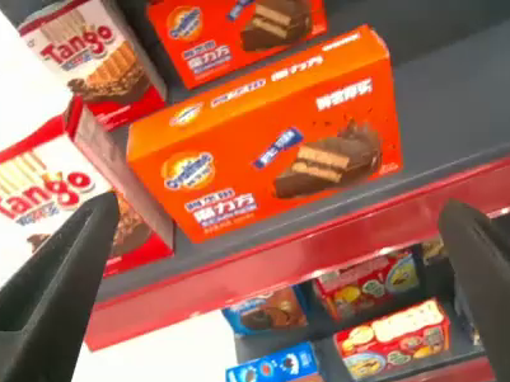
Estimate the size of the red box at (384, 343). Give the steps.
Physical size ~ 15.7 cm
Edges: (342, 359), (447, 321)
Apparent size = sqrt((447 - 342)**2 + (359 - 321)**2) = 112 px
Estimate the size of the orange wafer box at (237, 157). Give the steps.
Physical size ~ 18.5 cm
Edges: (152, 193), (392, 93)
Apparent size = sqrt((392 - 152)**2 + (193 - 93)**2) = 260 px
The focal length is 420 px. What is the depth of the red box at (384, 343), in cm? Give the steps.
Distance from the camera = focal length * physical size / apparent size = 420 * 15.7 / 112 = 58.9 cm
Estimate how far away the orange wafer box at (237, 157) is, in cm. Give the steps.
Distance from the camera = focal length * physical size / apparent size = 420 * 18.5 / 260 = 29.9 cm
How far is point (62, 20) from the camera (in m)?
0.44
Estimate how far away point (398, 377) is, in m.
0.63
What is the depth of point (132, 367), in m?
1.44
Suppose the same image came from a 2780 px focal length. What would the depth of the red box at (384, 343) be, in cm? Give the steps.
Distance from the camera = focal length * physical size / apparent size = 2780 * 15.7 / 112 = 389.7 cm
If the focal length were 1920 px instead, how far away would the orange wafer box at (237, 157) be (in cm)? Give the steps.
Distance from the camera = focal length * physical size / apparent size = 1920 * 18.5 / 260 = 136.6 cm
